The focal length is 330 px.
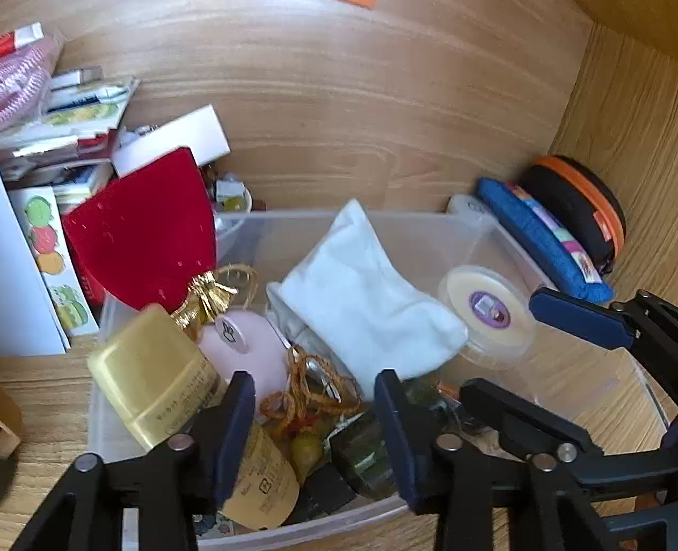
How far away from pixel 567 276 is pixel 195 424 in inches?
13.00

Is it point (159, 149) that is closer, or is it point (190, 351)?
point (190, 351)

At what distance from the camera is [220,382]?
117mm

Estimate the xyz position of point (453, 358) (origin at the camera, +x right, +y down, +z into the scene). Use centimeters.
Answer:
(6.0, 4.2, 16.0)

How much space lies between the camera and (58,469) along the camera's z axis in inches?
4.08

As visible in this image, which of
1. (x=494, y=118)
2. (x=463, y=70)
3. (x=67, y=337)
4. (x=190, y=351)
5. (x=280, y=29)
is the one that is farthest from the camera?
(x=494, y=118)

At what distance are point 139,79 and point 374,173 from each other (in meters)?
0.234

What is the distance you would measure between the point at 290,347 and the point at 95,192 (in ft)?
0.445

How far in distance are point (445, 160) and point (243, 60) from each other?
0.776 feet

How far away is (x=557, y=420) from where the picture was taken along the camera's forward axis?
0.270 ft

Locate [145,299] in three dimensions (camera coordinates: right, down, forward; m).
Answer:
(-0.080, 0.009, 0.121)

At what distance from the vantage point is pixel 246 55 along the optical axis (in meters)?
0.204

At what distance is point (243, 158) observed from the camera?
0.261m

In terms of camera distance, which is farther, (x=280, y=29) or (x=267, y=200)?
(x=267, y=200)

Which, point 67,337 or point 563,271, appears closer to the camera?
point 67,337

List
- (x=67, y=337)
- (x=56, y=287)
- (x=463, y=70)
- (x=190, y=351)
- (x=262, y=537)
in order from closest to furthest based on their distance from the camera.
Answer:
1. (x=262, y=537)
2. (x=190, y=351)
3. (x=56, y=287)
4. (x=67, y=337)
5. (x=463, y=70)

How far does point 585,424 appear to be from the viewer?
0.202m

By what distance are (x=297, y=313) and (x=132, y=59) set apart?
0.220 m

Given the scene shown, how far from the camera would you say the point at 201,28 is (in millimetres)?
174

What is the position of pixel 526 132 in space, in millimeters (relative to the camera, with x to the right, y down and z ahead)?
(244, -187, 350)

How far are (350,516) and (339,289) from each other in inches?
3.95

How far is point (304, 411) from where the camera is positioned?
146mm

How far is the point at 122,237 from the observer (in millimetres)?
114
